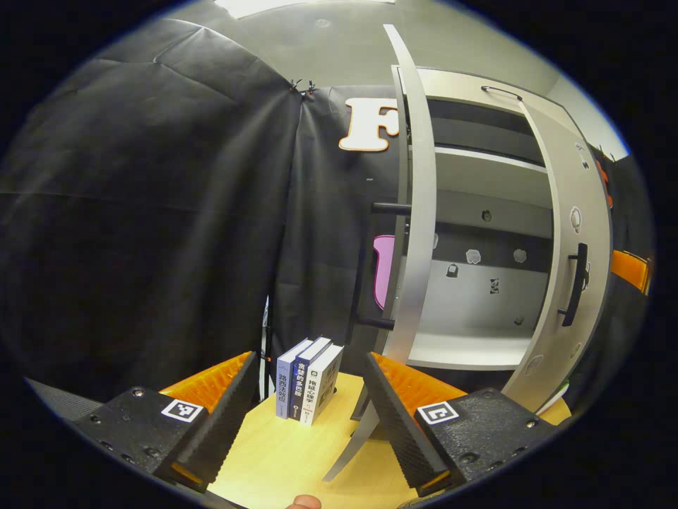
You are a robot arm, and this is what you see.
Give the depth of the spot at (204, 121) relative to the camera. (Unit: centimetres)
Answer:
Roughly 38.5 centimetres from the viewpoint.
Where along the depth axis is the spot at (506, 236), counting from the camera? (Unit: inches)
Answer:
I'd estimate 20.9 inches.
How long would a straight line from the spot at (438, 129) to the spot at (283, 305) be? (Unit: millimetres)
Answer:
~812 millimetres
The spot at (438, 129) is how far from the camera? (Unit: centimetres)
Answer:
I'd estimate 50.4 centimetres.
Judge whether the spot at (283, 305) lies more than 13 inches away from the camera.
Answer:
yes
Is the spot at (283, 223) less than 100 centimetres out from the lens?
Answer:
yes
